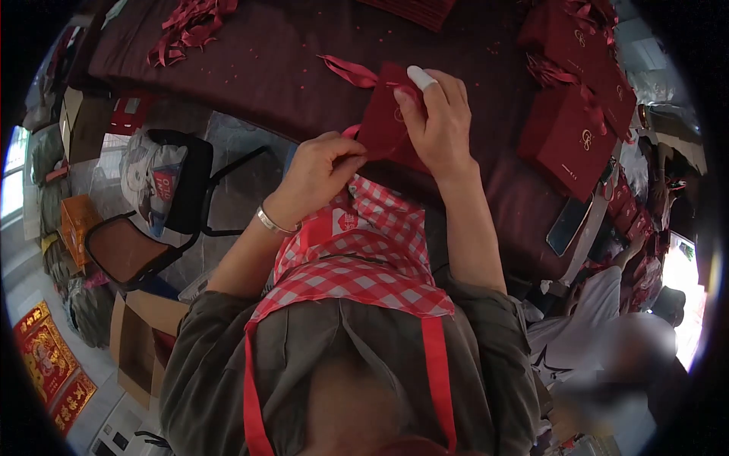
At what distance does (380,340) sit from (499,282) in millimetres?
208

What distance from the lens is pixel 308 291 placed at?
0.668 ft

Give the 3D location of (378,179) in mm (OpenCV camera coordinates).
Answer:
(37, -94, 406)

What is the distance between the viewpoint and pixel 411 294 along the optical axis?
0.22 meters

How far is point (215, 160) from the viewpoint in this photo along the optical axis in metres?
1.09

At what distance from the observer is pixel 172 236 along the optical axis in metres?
1.19

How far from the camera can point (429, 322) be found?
0.19m

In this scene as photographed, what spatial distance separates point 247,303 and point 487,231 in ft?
1.04

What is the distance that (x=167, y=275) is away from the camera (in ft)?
4.34

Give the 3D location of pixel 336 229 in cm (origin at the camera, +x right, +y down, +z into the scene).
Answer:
(-4.1, -0.5, 45.8)

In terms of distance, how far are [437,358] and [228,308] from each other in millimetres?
233

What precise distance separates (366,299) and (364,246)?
0.21 meters

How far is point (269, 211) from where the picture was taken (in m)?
0.25

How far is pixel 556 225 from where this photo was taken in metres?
0.33

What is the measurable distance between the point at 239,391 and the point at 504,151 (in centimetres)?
45.7

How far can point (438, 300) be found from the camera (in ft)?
0.72

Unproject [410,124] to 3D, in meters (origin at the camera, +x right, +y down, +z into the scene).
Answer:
(0.059, -0.119, 0.234)
